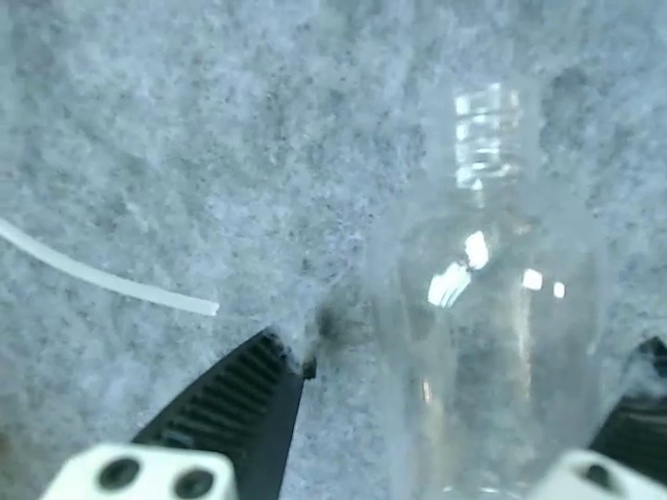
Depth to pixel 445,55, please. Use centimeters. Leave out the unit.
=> 9
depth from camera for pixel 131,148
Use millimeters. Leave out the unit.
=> 102
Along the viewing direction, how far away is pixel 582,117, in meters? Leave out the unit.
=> 0.09
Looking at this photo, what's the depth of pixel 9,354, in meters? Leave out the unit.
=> 0.13
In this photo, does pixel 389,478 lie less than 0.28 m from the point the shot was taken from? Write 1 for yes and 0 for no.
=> 1
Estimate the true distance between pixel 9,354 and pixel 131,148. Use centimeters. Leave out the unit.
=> 7
